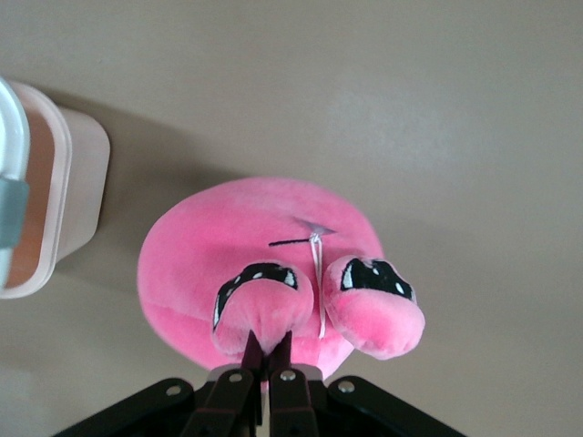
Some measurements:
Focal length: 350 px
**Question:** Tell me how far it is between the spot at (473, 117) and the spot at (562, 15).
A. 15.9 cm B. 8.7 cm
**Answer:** A

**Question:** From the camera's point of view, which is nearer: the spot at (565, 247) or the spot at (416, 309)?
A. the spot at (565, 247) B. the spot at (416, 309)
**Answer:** B

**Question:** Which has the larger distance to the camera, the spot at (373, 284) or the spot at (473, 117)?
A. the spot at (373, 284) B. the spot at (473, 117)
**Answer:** B

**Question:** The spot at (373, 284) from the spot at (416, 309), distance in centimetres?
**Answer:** 2.5 cm

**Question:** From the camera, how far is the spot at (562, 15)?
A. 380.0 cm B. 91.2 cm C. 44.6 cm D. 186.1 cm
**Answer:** C

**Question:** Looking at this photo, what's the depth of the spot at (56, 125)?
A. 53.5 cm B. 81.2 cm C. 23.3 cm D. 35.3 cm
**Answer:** D

